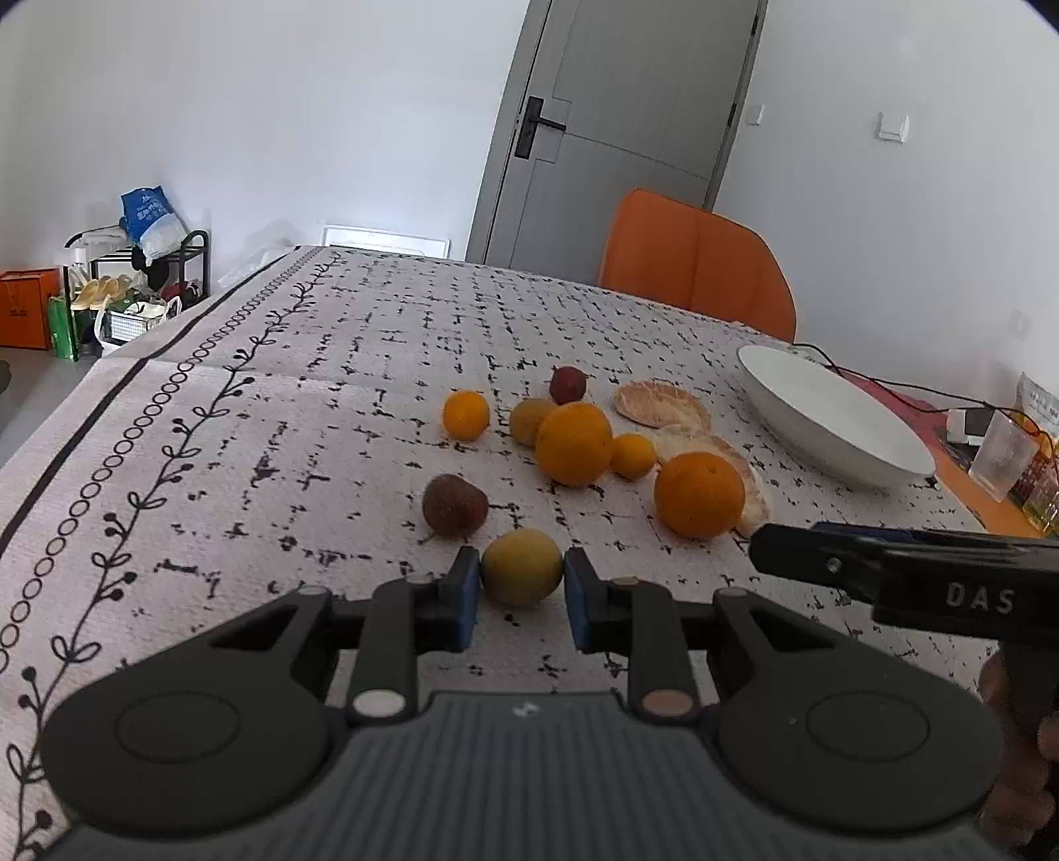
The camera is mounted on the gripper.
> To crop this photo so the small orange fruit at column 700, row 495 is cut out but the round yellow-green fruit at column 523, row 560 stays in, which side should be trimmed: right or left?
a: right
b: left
a
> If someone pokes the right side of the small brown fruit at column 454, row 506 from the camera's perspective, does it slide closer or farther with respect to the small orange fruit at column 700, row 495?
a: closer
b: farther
b
